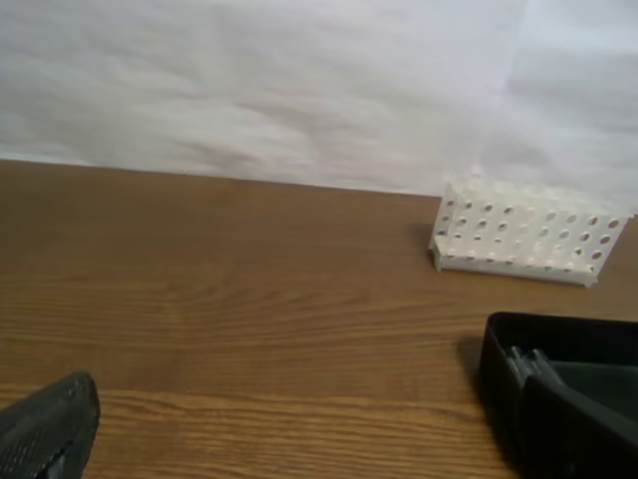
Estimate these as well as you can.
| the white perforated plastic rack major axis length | 189 mm |
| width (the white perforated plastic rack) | 100 mm |
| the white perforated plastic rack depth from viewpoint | 471 mm |
